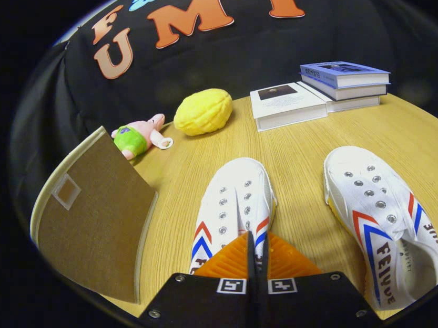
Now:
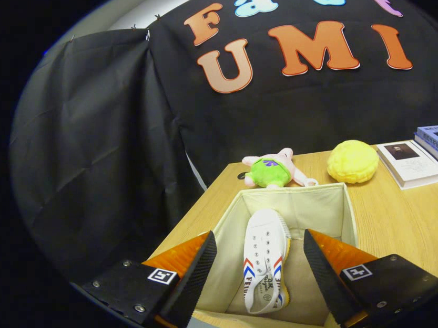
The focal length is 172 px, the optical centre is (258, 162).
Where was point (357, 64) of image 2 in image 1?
[230, 21]
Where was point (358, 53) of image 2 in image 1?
[233, 11]
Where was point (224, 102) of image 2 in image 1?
[115, 86]
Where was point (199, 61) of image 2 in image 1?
[95, 57]
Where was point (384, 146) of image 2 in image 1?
[258, 91]
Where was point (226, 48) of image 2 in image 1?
[114, 39]
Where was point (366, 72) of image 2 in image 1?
[242, 26]
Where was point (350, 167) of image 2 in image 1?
[185, 115]
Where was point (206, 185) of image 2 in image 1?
hidden
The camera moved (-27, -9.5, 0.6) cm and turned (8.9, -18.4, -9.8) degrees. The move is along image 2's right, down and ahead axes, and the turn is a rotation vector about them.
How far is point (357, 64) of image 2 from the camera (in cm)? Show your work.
In image 1: (230, 21)
Lens distortion: too large to triangulate
Depth by eye: about 54.0 cm
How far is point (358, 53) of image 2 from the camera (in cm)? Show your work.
In image 1: (233, 11)
Lens distortion: too large to triangulate
Depth by eye: about 50.5 cm
